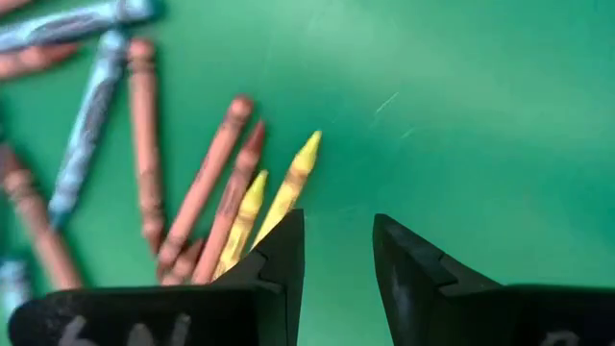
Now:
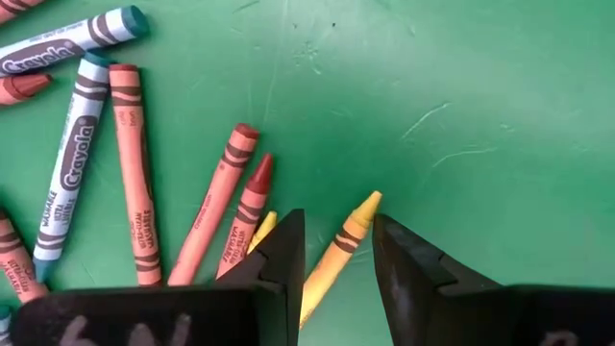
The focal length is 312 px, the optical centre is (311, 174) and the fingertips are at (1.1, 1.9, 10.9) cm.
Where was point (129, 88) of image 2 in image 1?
[144, 60]
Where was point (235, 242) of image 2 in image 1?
[230, 198]
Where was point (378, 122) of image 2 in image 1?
[355, 98]
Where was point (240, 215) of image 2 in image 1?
[236, 173]
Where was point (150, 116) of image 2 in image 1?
[161, 87]
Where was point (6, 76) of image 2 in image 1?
[38, 43]
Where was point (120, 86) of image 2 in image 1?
[137, 57]
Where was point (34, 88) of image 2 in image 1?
[62, 55]
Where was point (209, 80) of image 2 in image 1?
[214, 56]
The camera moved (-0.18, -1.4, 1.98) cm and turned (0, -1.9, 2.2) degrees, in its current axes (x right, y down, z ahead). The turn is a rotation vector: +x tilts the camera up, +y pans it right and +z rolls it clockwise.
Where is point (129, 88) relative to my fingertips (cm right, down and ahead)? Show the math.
In image 1: (144, 60)
Lens distortion: small
Without the rotation = (144, 60) rotated by (0, 1.9, -2.2) degrees = (153, 68)
Disparity in x = 153 - 129 = 24 px
Pixels from centre = 153 - 311 = -158 px
Depth = (focal length * move right - pixels from centre * move ahead) / disparity = (312 * (-0.18) - (-158) * 1.98) / 24 = (-56.16 - (-312.84)) / 24 = 256.68 / 24 = 10.7 cm
Right of the camera = (x - centre x) * depth / focal length = (129 - 311) * 10.7 / 312 = -6.2 cm
Down from the camera = (y - centre y) * depth / focal length = (88 - 174) * 10.7 / 312 = -2.9 cm
From the fingertips = (right, down, depth) - fingertips = (-6.2, -2.9, 10.7) - (1.1, 1.9, 10.9) = (-7.3, -4.8, -0.2) cm
Between the fingers? no
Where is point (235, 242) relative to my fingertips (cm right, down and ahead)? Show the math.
In image 1: (230, 198)
Lens distortion: small
Without the rotation = (230, 198) rotated by (0, 1.9, -2.2) degrees = (242, 201)
Disparity in y = 201 - 242 = -41 px
Pixels from centre = 201 - 174 = 27 px
Depth = (focal length * move down - pixels from centre * move ahead) / disparity = (312 * (-1.4) - 27 * 1.98) / (-41) = (-436.8 - 53.46) / (-41) = -490.26 / (-41) = 12.0 cm
Right of the camera = (x - centre x) * depth / focal length = (235 - 311) * 12.0 / 312 = -2.9 cm
Down from the camera = (y - centre y) * depth / focal length = (242 - 174) * 12.0 / 312 = 2.6 cm
From the fingertips = (right, down, depth) - fingertips = (-2.9, 2.6, 12.0) - (1.1, 1.9, 10.9) = (-4.0, 0.7, 1.1) cm
Between the fingers? maybe
